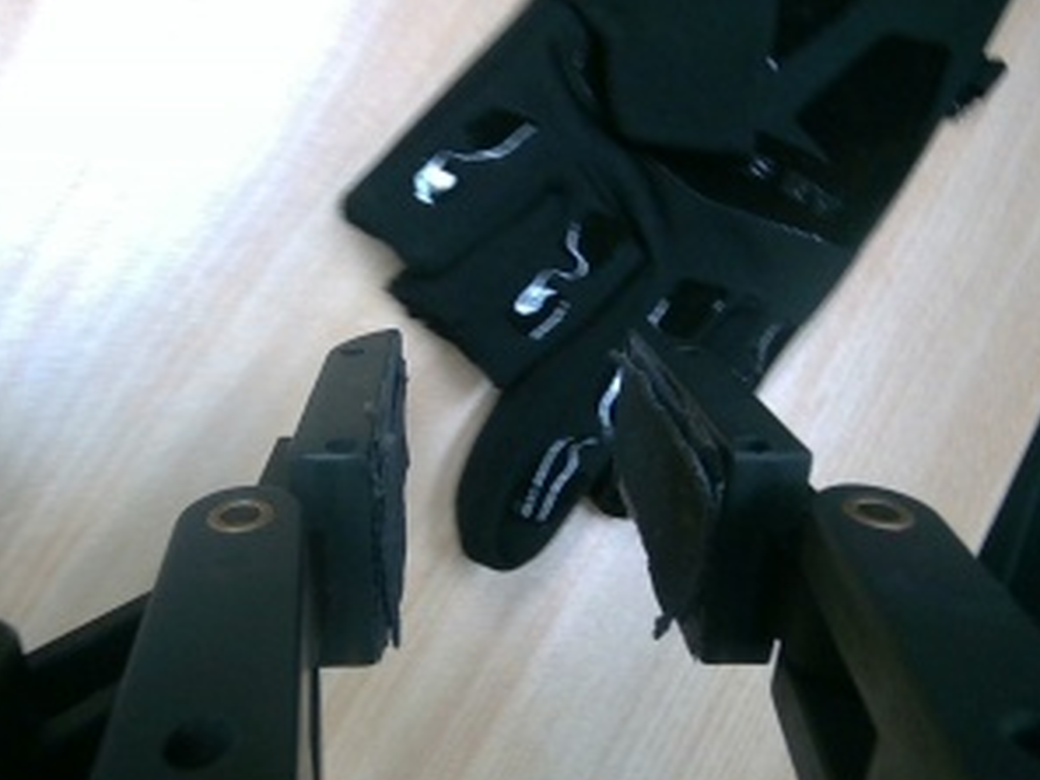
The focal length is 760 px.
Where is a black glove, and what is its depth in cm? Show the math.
Position in the image: (639, 183)
Edge pixels: (498, 43), (797, 328)
Apparent size = √((797 - 498)² + (328 - 43)²) = 413 px
Physical size ≈ 9.1 cm
Distance = focal length × physical size / apparent size = 760 × 9.1 / 413 = 16.7 cm
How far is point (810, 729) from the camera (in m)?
0.073
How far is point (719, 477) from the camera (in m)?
0.081
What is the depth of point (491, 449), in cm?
15.6
